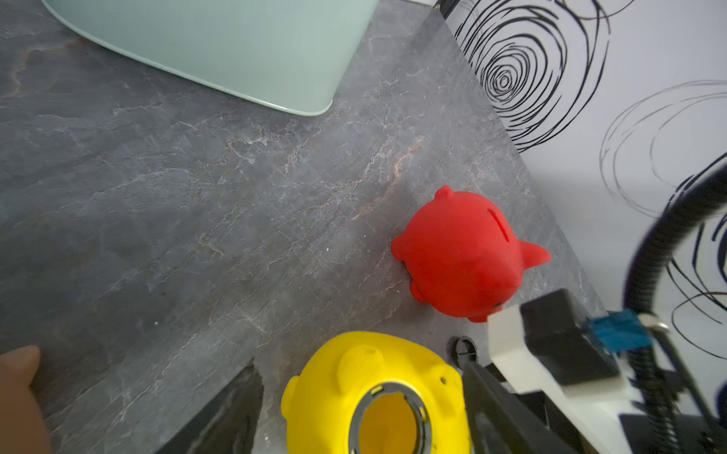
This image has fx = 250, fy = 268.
Of pixel <598, 265> and pixel <301, 66>, which sits deeper in the scene?
A. pixel <598, 265>
B. pixel <301, 66>
=> A
How far does the camera sit from pixel <543, 35>?
A. 48.0 cm
B. 98.3 cm
C. 201.2 cm
=> A
What is the distance between the camera and pixel <588, 136>?
A. 24.2 cm
B. 93.1 cm
C. 12.4 cm
D. 47.5 cm
=> D
